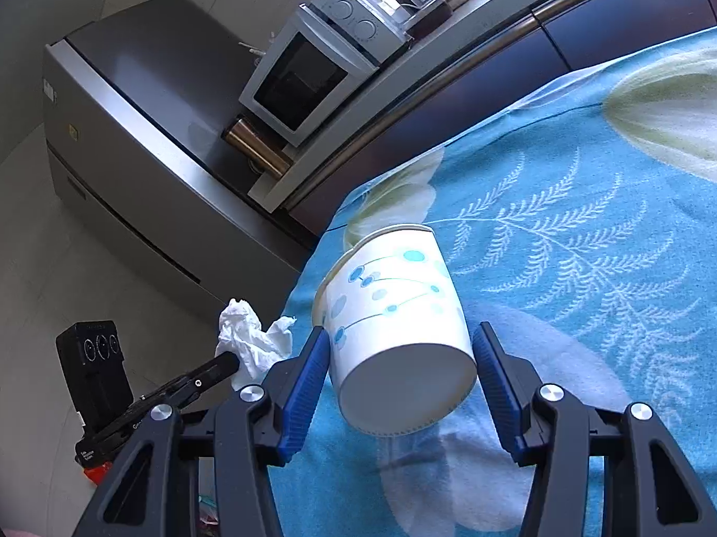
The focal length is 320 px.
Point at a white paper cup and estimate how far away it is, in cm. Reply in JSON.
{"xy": [398, 326], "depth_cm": 10.6}
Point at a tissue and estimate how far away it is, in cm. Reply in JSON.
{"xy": [251, 336], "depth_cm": 21.3}
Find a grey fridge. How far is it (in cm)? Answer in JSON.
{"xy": [136, 127], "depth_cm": 57.0}
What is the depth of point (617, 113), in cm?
16.1
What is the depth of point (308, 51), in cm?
62.9
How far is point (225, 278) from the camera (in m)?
0.960
